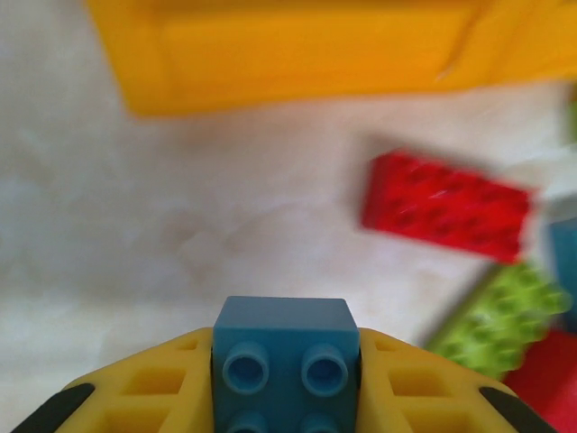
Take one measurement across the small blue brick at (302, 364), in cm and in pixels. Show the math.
Physical span ≈ 3.0 cm
Edges: (212, 364), (359, 364)
Apparent span = 359 − 212 = 147 px
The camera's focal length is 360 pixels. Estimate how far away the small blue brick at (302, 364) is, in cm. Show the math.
Depth = focal length × physical span ÷ apparent span = 360 × 3.0 ÷ 147 = 7.3 cm
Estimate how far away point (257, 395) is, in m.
0.072
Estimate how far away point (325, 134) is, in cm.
14.6
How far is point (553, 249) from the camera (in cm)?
16.1
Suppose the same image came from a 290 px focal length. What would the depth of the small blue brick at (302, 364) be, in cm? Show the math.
Depth = focal length × physical span ÷ apparent span = 290 × 3.0 ÷ 147 = 5.9 cm
